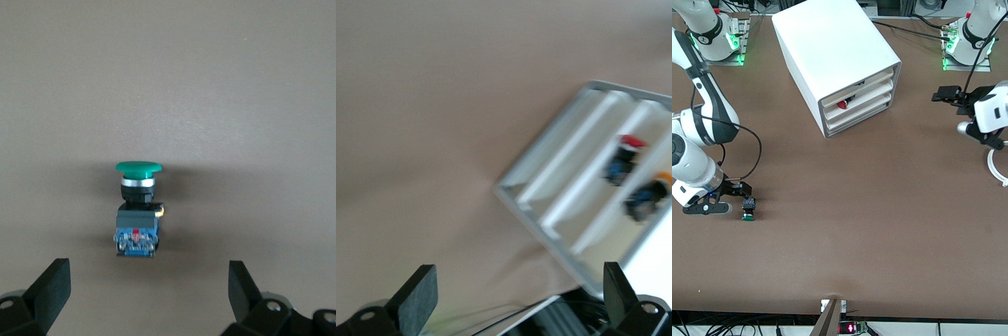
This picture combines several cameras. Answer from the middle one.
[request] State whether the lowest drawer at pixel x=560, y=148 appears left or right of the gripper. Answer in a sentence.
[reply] Aligning the TCP with the lowest drawer at pixel x=560, y=148 requires a shift to the right.
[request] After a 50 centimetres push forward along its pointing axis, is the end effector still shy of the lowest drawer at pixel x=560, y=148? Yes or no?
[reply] no
